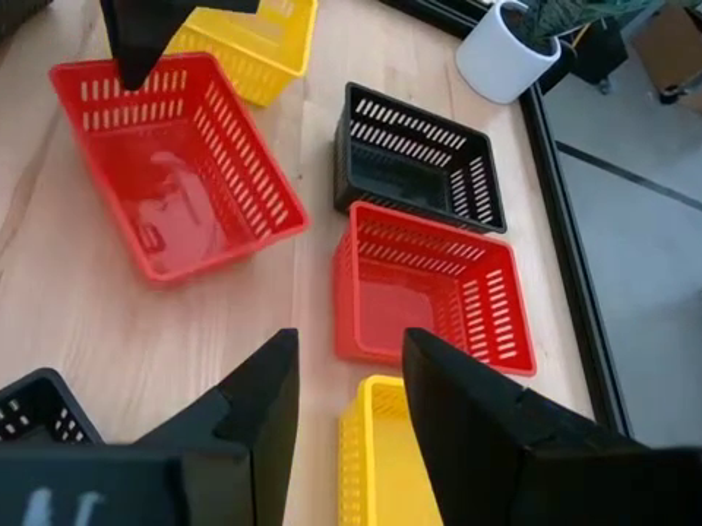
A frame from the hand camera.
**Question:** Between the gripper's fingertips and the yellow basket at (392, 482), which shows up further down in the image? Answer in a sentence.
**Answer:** The yellow basket at (392, 482) is further down in the image.

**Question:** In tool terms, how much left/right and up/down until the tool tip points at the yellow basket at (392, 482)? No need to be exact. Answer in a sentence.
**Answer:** The gripper is lined up with the yellow basket at (392, 482) once it moves 49 millimetres right and 191 millimetres down.

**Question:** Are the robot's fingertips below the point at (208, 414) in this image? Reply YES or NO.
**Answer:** NO.

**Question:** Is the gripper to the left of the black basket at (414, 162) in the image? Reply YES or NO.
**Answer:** YES

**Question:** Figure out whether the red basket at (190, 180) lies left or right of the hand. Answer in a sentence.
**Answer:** Compared with the jaws, the red basket at (190, 180) is off to the left.

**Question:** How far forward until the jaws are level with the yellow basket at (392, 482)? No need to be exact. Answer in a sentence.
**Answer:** Ignoring sideways offset, the yellow basket at (392, 482) is ahead of the fingertips along the gripper's pointing direction by 150 millimetres.

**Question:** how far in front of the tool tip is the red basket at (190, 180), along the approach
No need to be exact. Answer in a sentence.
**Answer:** Moving straight along its axis, the tool tip reaches the level of the red basket at (190, 180) after 255 millimetres.

